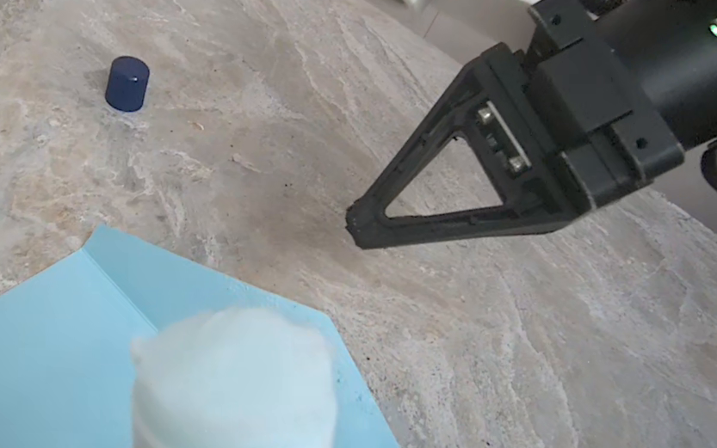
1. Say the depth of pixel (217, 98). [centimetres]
39.7
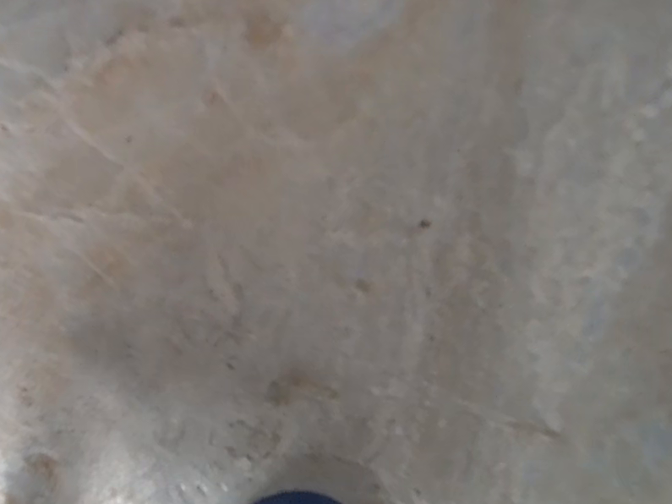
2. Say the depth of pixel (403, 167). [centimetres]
8.9
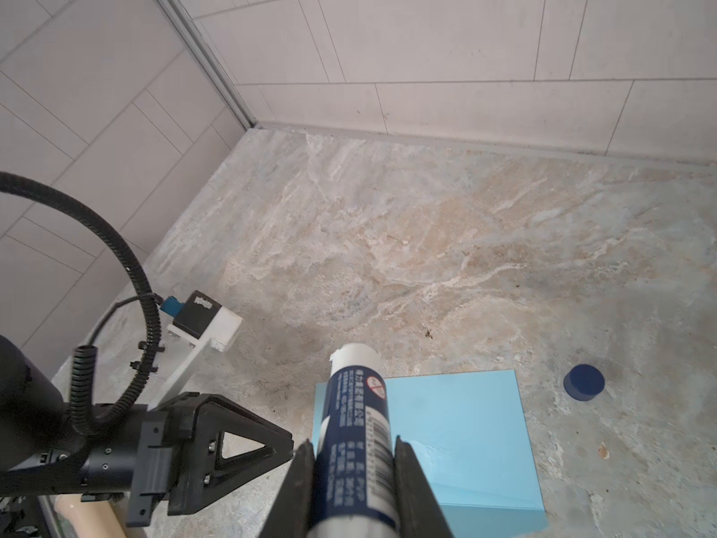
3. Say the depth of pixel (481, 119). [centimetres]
46.6
